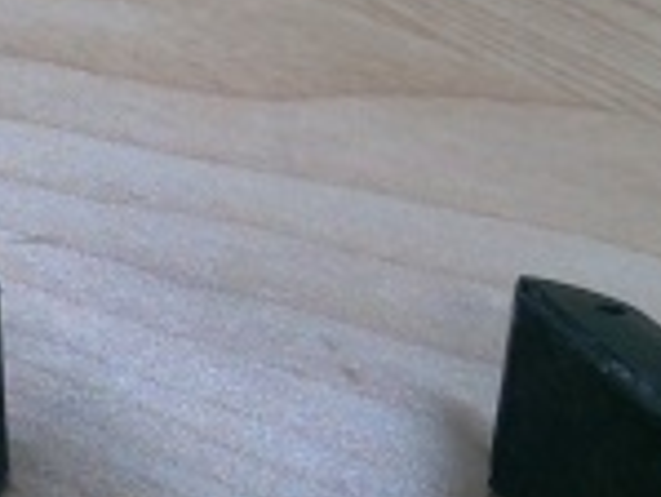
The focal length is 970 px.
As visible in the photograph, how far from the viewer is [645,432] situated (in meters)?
0.08

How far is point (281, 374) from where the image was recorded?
0.386 ft

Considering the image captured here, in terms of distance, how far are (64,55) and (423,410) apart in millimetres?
72

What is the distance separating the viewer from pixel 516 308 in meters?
0.10

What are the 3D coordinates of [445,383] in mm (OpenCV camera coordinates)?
(14, 17, 120)

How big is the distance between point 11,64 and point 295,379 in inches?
2.49

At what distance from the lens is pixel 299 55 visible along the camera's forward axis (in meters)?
0.14

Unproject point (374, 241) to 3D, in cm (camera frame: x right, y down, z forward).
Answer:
(0.5, -0.1, 12.9)

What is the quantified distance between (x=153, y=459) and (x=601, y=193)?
0.07 meters

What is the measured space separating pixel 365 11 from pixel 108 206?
51mm

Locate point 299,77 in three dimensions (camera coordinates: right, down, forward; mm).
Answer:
(-5, -24, 142)

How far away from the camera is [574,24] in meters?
0.15

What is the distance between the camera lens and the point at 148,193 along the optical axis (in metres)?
0.13

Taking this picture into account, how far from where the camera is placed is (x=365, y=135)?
0.454 feet

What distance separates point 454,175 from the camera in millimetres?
137

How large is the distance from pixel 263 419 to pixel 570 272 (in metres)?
0.04

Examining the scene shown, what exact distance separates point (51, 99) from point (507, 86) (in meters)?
0.07

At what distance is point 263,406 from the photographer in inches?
4.54
